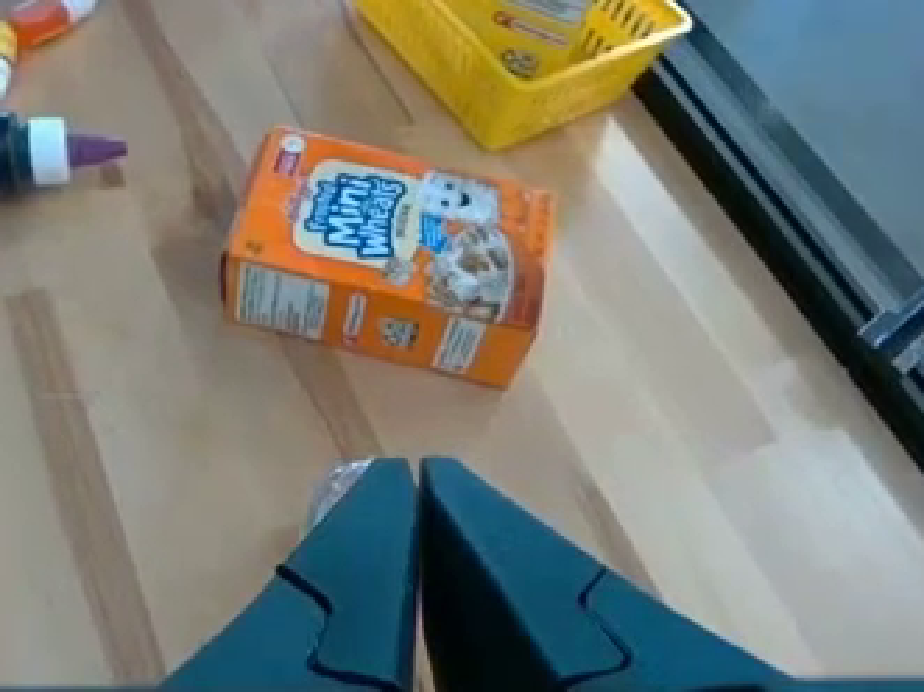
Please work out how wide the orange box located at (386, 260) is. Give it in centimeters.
8.1 cm

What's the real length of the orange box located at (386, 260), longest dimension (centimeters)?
11.9 cm

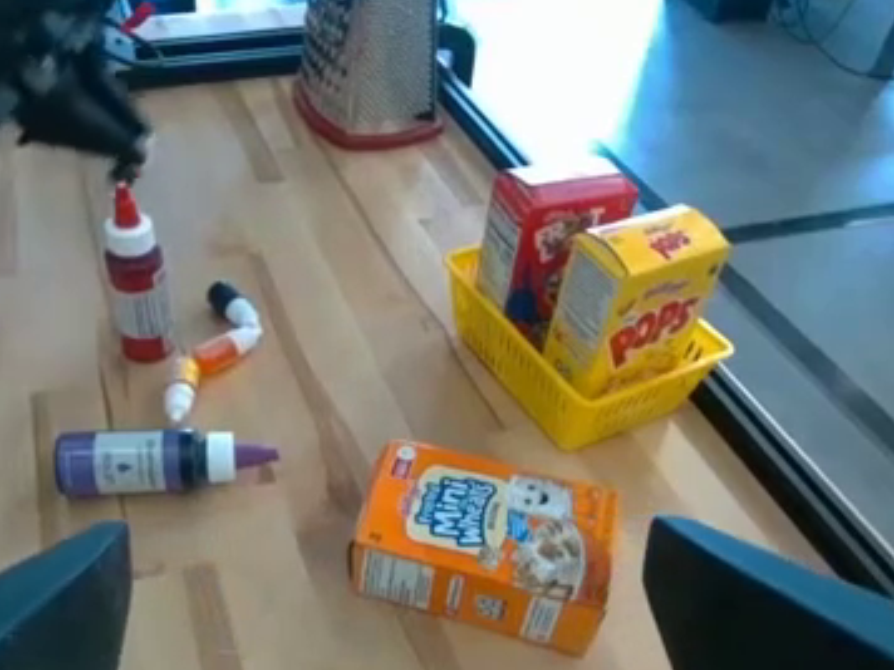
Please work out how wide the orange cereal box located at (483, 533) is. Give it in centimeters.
8.1 cm

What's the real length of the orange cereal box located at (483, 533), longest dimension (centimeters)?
11.9 cm

